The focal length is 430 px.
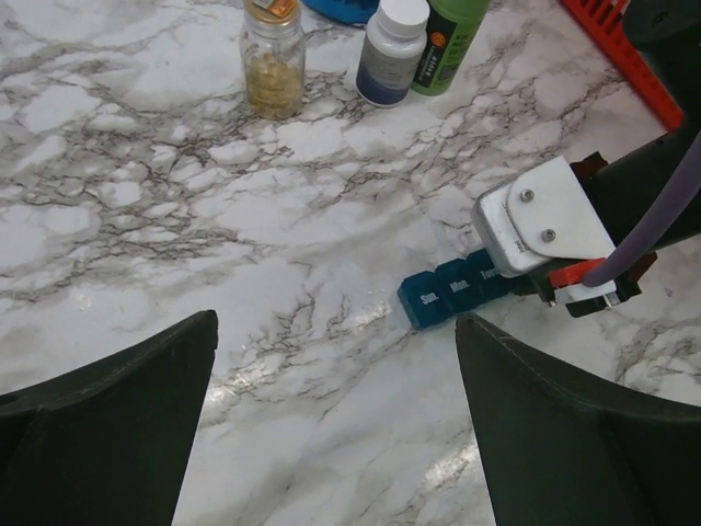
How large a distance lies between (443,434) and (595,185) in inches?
7.65

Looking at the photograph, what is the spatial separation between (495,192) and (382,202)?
0.180 metres

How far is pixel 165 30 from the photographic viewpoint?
0.389 meters

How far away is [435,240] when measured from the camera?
360 millimetres

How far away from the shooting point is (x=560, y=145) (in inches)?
16.38

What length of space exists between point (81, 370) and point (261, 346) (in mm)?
220

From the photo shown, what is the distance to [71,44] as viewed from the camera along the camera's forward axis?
14.53 inches

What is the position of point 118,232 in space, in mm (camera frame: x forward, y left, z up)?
(321, 177, 27)

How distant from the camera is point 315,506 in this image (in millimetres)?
281

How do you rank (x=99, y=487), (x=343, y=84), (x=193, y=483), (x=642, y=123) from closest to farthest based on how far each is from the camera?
(x=99, y=487) → (x=193, y=483) → (x=343, y=84) → (x=642, y=123)

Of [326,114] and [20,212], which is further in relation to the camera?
[326,114]

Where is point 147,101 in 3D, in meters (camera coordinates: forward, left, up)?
(0.362, 0.175, 0.142)

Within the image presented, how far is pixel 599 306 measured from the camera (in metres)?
0.222

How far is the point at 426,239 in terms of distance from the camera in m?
0.359

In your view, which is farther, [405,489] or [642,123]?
[642,123]

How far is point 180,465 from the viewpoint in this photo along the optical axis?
0.119m

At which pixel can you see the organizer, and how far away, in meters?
[444,294], 0.320 meters

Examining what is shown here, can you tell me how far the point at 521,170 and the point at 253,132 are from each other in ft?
0.808
